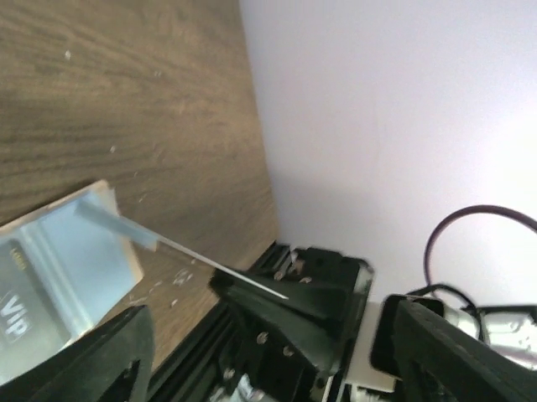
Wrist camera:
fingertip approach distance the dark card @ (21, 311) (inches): 3.6
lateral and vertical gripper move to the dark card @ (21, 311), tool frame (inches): 6.5 to the left, 3.2 down
